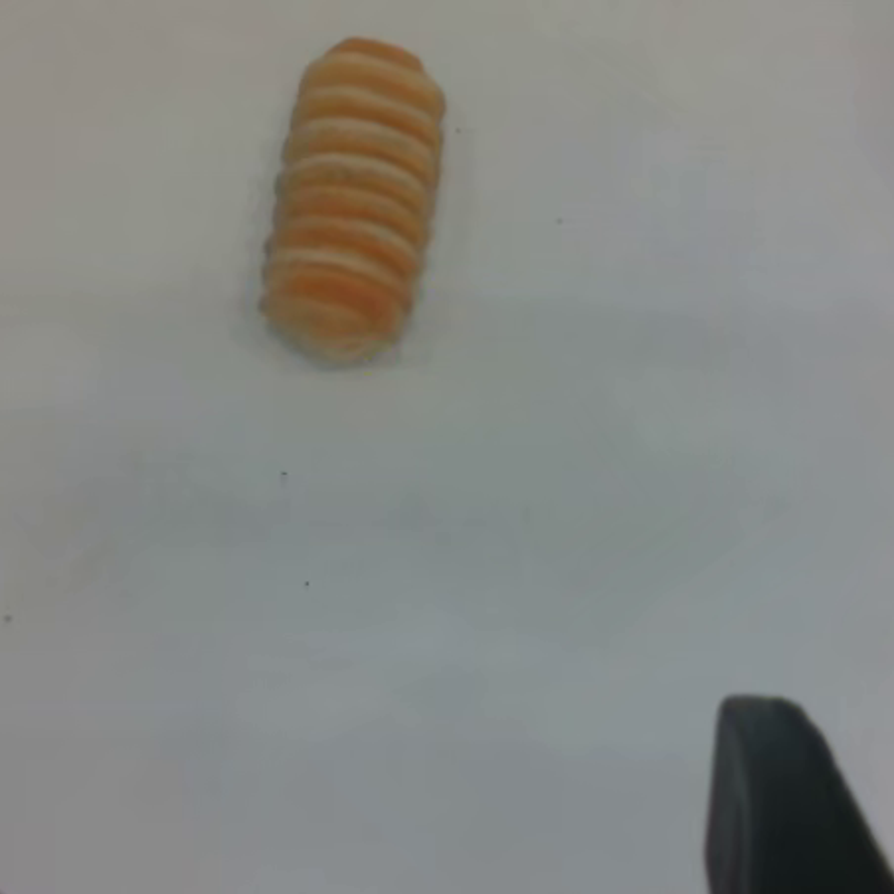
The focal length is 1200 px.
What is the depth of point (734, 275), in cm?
50.9
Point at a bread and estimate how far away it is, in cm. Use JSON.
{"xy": [358, 182], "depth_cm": 47.1}
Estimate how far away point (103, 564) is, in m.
0.445
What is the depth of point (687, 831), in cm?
41.1
